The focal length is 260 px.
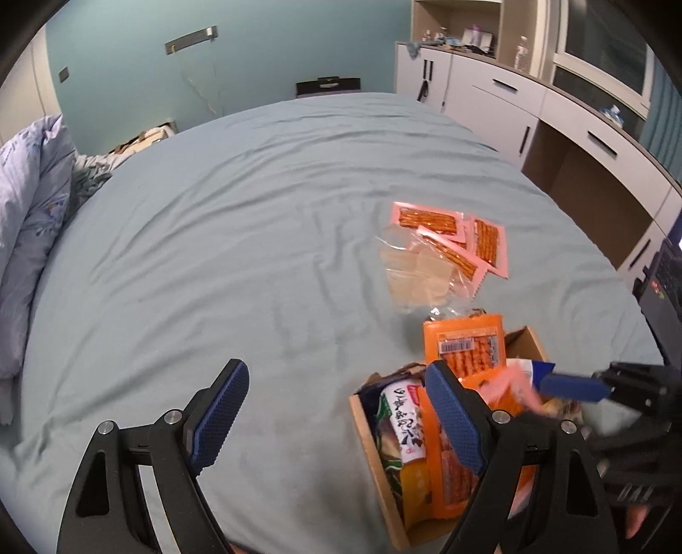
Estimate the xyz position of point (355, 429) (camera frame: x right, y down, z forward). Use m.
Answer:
(0.015, 0.122, 0.208)

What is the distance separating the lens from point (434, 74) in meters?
1.044

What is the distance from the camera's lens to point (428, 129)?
0.548 metres

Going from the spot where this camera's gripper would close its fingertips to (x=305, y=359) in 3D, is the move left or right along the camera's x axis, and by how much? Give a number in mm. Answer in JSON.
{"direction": "left", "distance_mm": 30}

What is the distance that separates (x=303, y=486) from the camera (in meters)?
0.178

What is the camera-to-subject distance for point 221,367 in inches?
9.42

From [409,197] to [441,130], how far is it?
361 millimetres

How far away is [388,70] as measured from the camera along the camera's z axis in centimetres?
131.9

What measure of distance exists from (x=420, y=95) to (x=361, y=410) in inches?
68.06

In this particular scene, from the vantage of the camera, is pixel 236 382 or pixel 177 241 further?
pixel 177 241

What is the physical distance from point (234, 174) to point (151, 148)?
0.549m

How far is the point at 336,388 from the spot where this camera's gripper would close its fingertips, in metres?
0.113

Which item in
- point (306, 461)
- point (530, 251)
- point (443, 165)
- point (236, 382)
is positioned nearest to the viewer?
point (236, 382)

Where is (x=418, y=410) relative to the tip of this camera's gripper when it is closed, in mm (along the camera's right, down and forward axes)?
(53, 44, 23)

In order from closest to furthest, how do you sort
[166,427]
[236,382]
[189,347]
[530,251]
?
[166,427], [236,382], [189,347], [530,251]

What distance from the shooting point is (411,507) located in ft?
0.400

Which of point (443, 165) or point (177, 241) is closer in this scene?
point (177, 241)

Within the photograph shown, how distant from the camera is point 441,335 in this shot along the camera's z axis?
0.527ft

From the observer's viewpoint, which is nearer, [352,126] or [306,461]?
[306,461]

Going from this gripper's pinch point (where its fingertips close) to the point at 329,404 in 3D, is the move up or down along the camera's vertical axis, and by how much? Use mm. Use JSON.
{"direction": "down", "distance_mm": 68}

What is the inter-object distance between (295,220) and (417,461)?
12.57 inches

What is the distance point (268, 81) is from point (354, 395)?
5.814 feet

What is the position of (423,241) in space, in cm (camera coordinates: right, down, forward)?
(11.1, -6.2, 32.5)

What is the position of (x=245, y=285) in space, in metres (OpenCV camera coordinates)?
(-0.107, -0.005, 0.295)

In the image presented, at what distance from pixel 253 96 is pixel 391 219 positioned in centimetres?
156.8

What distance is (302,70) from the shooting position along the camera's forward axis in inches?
47.42

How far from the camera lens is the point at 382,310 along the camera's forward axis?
0.274m
